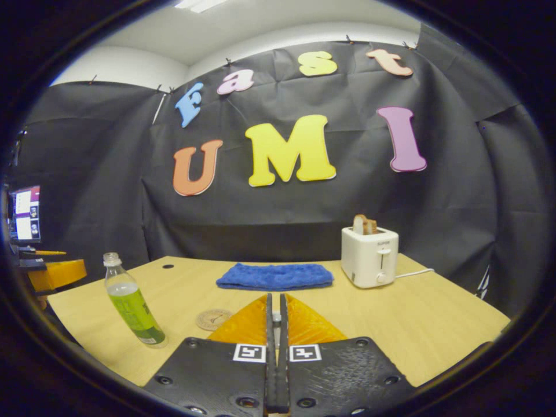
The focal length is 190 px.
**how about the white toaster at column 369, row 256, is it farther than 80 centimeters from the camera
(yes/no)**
no

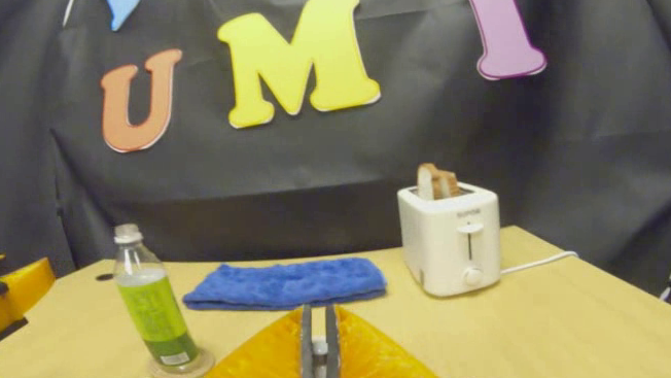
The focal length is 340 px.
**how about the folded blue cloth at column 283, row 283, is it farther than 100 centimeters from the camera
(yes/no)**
no

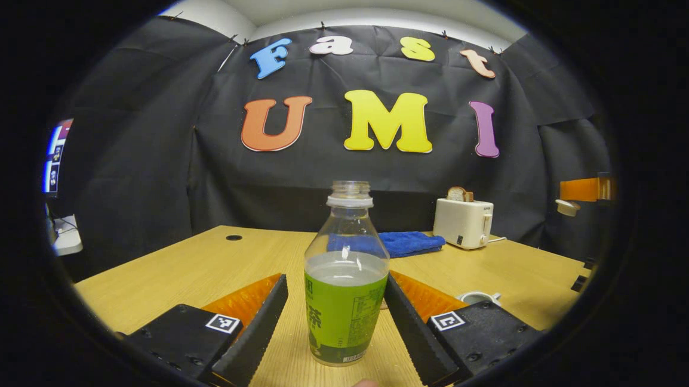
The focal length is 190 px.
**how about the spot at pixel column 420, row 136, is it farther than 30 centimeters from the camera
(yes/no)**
yes

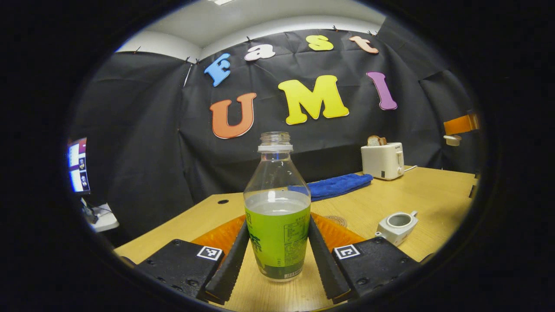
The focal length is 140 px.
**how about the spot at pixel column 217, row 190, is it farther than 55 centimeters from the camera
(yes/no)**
yes

